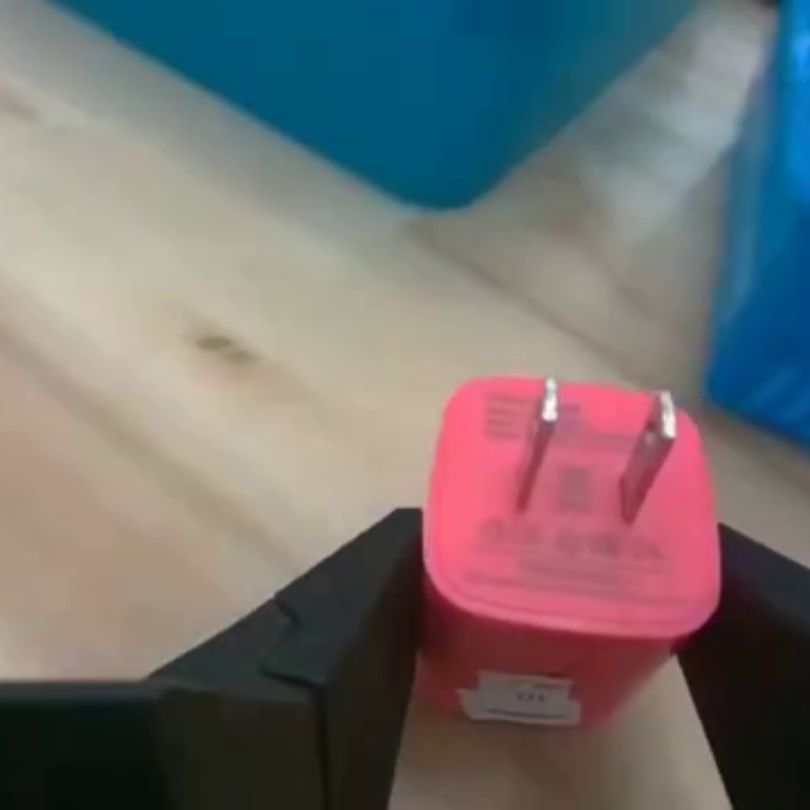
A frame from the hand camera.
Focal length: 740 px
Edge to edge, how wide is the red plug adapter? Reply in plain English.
Close to 3.3 centimetres.

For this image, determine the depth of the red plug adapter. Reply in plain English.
It's about 8.4 centimetres away.

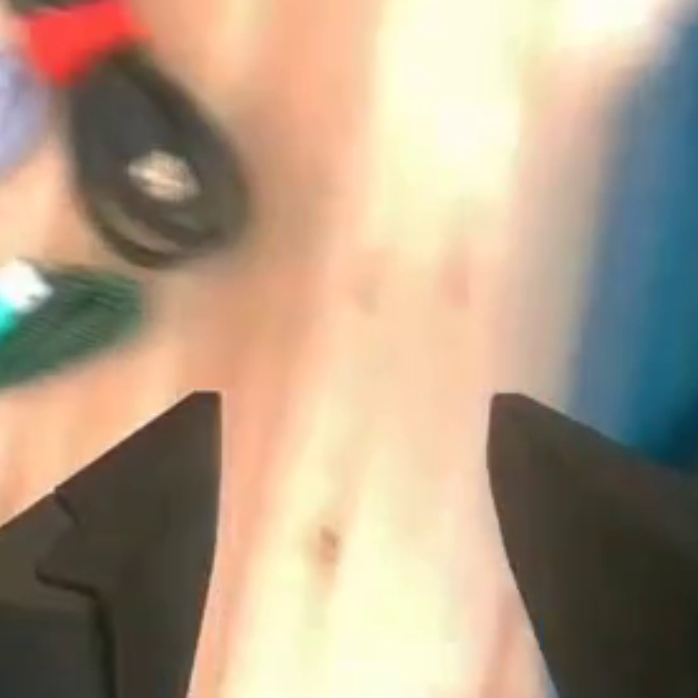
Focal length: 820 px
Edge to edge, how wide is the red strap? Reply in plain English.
Close to 1.6 centimetres.

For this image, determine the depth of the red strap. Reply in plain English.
It's about 21.5 centimetres away.

